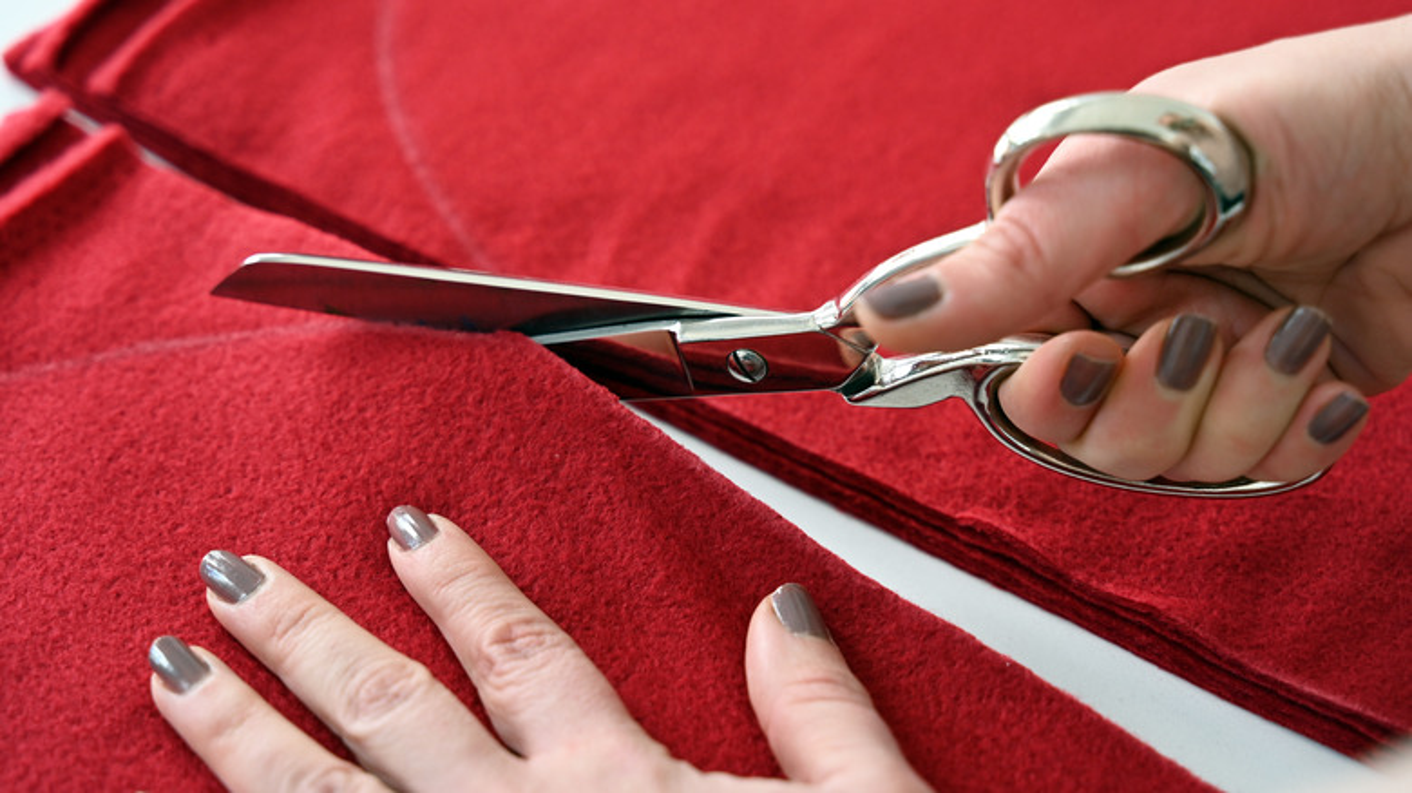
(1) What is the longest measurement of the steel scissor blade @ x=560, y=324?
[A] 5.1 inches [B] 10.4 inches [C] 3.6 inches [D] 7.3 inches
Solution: [A]
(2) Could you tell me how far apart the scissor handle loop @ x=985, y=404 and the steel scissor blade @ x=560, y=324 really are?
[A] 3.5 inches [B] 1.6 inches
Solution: [A]
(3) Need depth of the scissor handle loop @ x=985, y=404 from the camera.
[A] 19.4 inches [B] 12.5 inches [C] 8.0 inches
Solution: [B]
